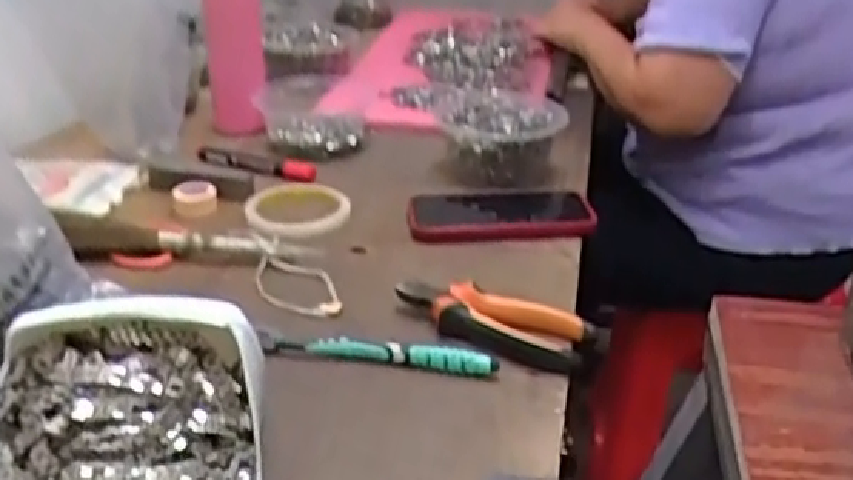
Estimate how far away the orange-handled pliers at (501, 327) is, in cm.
66.3
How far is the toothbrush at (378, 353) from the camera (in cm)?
63.4
